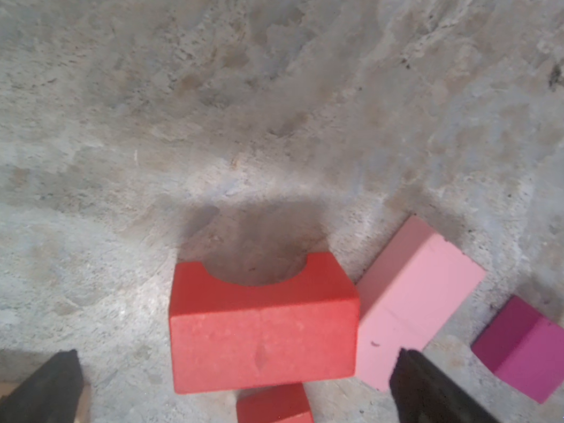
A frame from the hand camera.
Query: Scanning the gripper right-to-left across the camera view, does it line up with the magenta cube near (524,348) before or after crossing where it is now?
Result: Before.
Query: Asked to hand over the right-hand one of the two as seen in the picture, which would you give, the large red block near (267,335) or the magenta cube near (524,348)?
Result: The magenta cube.
